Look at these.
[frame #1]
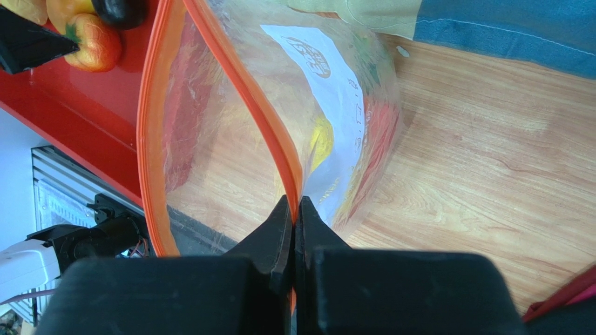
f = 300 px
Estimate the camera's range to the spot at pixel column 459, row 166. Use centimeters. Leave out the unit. 32.3
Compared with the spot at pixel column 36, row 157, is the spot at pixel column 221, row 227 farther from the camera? nope
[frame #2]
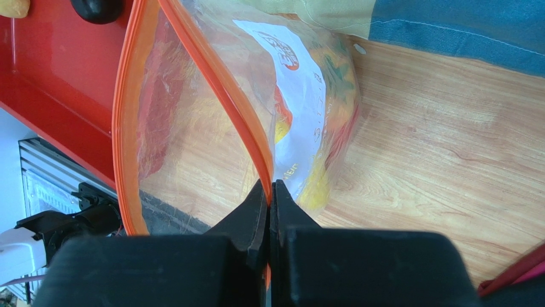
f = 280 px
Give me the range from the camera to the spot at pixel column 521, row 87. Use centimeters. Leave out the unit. 26.2
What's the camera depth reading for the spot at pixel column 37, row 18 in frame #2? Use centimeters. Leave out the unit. 49.6
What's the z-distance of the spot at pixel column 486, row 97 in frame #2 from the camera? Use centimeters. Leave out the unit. 27.5
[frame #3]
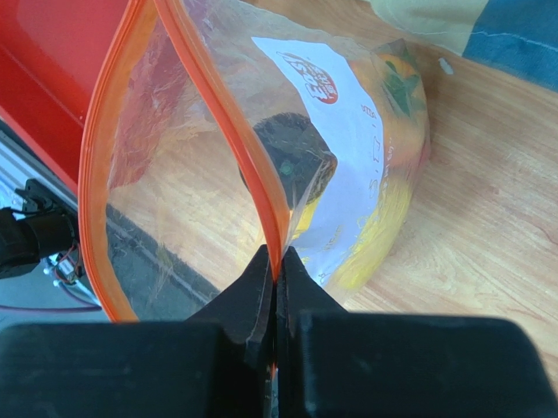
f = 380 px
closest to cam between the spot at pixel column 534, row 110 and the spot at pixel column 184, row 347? spot at pixel column 184, row 347
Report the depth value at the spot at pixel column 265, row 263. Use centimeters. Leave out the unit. 11.8
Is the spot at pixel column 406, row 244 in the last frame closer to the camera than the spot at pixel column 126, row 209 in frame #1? yep
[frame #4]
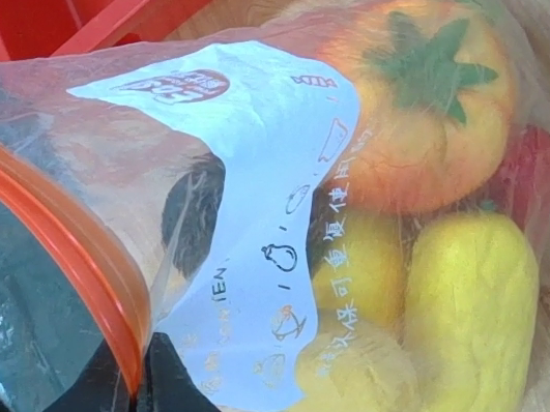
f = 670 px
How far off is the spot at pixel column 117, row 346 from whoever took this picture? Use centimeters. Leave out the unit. 10.7
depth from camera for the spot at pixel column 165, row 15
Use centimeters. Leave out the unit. 37.8
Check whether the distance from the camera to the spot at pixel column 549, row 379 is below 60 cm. yep
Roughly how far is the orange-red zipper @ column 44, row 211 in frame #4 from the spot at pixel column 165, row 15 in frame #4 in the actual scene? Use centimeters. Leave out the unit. 29.0
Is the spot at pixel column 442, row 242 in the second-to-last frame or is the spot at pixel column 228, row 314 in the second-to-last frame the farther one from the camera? spot at pixel column 442, row 242 in the second-to-last frame
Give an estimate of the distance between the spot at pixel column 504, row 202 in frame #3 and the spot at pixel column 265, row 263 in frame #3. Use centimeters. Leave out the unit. 26.9
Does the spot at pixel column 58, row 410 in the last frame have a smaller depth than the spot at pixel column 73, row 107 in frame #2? yep
